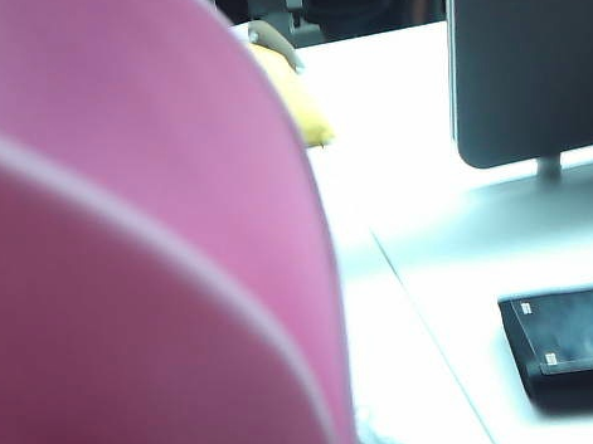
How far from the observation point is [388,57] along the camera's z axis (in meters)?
1.07

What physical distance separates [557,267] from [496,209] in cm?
10.2

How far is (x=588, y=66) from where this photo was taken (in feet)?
1.71

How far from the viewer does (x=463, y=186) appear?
1.923ft

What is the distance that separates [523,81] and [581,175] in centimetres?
12.3

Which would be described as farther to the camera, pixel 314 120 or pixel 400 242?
pixel 314 120

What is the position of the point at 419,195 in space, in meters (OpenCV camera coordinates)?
(0.127, -0.027, 0.585)

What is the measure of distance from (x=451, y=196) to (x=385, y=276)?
14.6cm

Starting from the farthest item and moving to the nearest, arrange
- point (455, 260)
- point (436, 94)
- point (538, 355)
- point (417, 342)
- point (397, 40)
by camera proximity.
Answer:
point (397, 40) → point (436, 94) → point (455, 260) → point (417, 342) → point (538, 355)

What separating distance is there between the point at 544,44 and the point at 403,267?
0.24 m

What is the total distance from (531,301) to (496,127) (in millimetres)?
217

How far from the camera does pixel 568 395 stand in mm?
338

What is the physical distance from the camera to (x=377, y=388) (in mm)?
370

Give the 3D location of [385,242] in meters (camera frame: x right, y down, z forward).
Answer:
(0.082, 0.018, 0.519)

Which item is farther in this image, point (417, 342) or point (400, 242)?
point (400, 242)

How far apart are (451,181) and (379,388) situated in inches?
11.59

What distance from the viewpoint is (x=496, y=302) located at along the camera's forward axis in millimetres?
424

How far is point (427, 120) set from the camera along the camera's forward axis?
76.5cm

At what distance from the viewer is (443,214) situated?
0.55m

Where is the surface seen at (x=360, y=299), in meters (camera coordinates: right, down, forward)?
(0.051, 0.062, 0.451)

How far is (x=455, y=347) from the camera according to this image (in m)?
0.39

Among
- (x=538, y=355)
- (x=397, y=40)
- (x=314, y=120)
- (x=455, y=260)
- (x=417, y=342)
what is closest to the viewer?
(x=538, y=355)
